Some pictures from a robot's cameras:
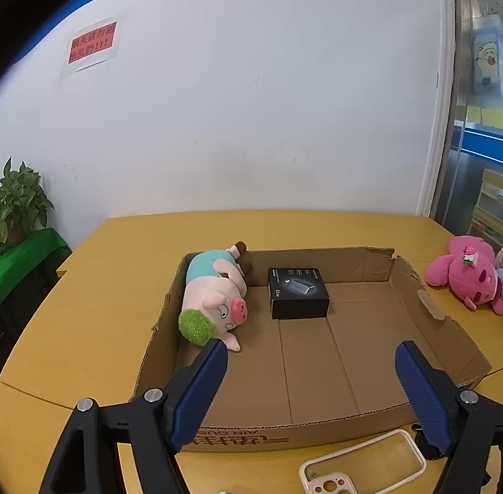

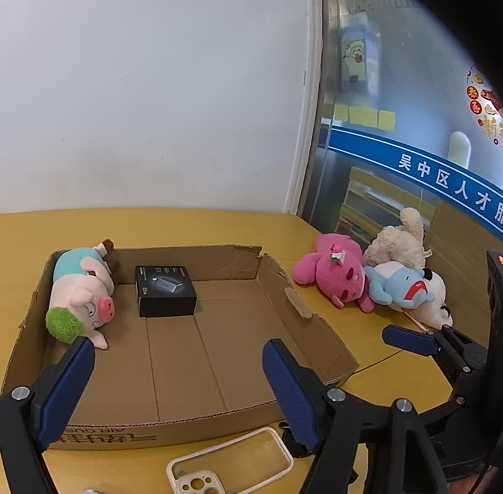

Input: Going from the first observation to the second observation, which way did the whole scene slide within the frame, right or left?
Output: left
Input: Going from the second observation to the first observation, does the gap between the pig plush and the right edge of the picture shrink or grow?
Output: shrink
